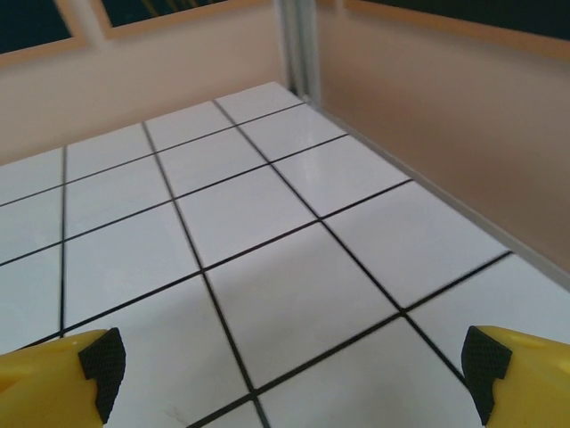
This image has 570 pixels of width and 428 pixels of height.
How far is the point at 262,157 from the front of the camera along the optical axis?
368mm

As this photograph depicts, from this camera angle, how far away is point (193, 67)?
0.470 meters

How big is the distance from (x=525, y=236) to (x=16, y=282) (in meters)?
0.411

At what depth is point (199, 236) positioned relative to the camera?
0.949ft

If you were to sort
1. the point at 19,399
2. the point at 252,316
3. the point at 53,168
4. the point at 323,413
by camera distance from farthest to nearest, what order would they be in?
the point at 53,168, the point at 252,316, the point at 323,413, the point at 19,399

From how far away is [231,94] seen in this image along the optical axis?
51.0 cm

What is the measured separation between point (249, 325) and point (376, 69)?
312 mm

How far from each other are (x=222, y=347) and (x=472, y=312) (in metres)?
0.153

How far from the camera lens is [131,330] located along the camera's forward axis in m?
0.230

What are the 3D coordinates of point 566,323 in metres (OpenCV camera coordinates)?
(0.161, 0.060, 0.198)

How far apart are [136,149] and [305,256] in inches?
10.52

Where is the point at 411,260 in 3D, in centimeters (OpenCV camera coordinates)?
(8.9, 3.0, 24.5)

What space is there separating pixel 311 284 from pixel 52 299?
19.1 cm

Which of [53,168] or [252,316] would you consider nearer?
[252,316]

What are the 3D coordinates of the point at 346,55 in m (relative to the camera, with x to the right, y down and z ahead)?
(0.076, -0.199, 0.430)

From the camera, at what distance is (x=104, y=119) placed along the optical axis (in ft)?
1.494

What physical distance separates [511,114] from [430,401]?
21.7 cm

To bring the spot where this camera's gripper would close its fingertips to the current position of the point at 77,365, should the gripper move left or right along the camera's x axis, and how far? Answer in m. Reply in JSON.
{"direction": "left", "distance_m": 0.047}

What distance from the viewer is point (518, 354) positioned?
0.072m

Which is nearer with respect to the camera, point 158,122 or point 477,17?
point 477,17

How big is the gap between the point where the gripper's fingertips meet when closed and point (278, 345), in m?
0.125

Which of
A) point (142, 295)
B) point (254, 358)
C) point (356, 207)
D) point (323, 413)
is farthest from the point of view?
point (356, 207)

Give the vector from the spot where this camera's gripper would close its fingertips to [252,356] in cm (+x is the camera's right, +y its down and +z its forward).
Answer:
(-2.1, 4.7, 11.4)

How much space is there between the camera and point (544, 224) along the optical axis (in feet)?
0.884

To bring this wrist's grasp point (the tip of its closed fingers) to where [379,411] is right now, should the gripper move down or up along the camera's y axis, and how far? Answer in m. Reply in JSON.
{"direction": "down", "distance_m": 0.064}

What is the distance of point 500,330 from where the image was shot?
0.084 metres

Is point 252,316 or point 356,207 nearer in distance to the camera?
point 252,316
